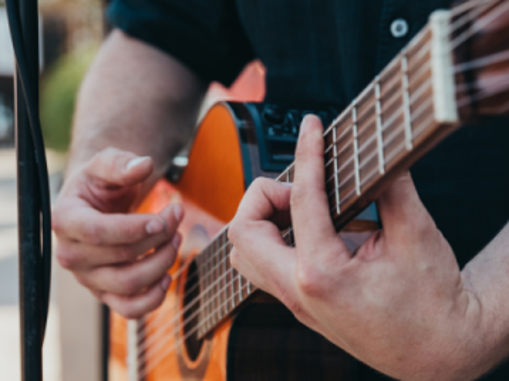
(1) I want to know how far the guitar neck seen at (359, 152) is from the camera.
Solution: The z-distance from the camera to the guitar neck seen at (359, 152) is 62.3 cm.
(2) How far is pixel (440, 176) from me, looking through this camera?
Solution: The camera sees pixel (440, 176) at a depth of 78.7 cm.
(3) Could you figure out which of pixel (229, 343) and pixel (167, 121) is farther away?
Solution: Checking pixel (229, 343) against pixel (167, 121), the farther from the camera turns out to be pixel (167, 121).
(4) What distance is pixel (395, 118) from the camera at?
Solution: The camera sees pixel (395, 118) at a depth of 58.7 cm.
